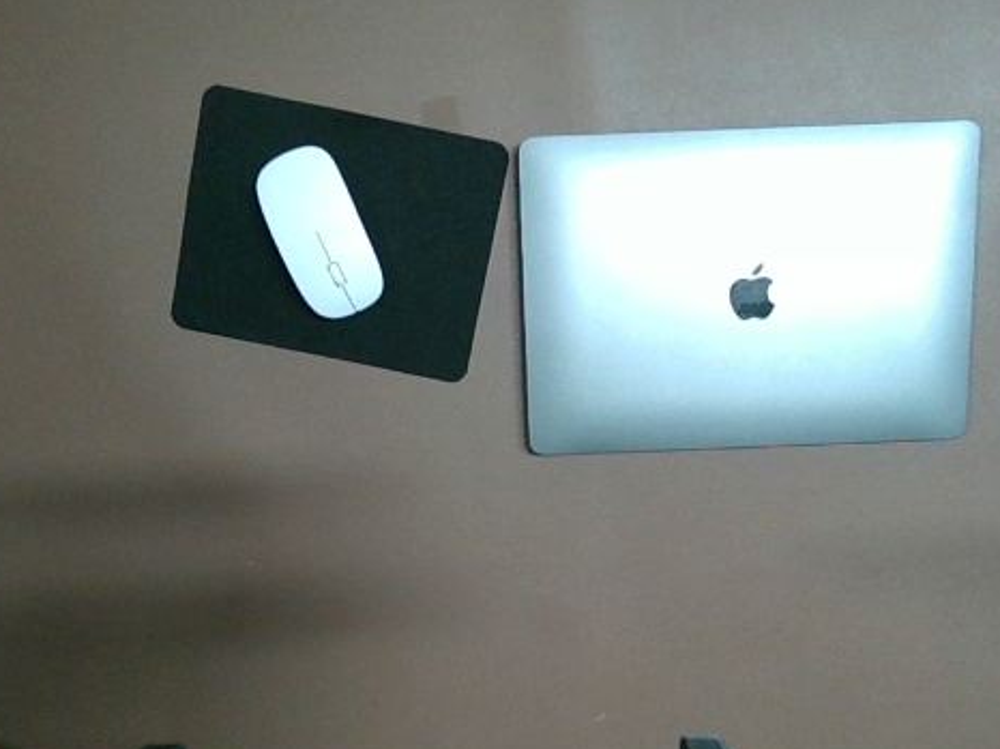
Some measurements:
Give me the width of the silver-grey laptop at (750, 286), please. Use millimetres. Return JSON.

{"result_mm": 208}

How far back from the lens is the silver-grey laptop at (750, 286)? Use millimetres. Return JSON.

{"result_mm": 556}

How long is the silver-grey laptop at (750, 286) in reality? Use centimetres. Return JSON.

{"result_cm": 30.0}

